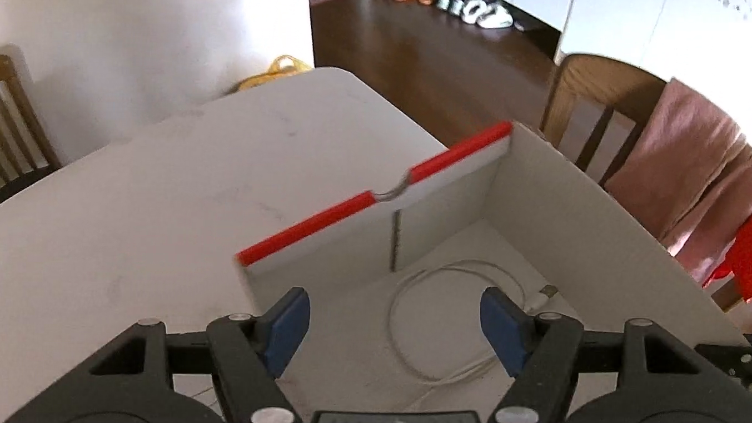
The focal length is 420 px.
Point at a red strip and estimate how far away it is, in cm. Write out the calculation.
Position in the image: (342, 210)
Edges: (238, 261), (374, 195)
Size in the image = √((374 - 238)² + (261 - 195)²) = 151 px
Real size ≈ 8.3 cm
Distance = focal length · real size / size in the image = 420 · 8.3 / 151 = 23.1 cm
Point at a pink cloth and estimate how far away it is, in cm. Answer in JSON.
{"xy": [691, 180], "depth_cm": 45.8}
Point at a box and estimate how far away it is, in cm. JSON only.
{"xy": [499, 198], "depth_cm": 32.7}
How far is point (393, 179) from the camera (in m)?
0.388
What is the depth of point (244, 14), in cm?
105.5
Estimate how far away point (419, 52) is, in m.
1.924
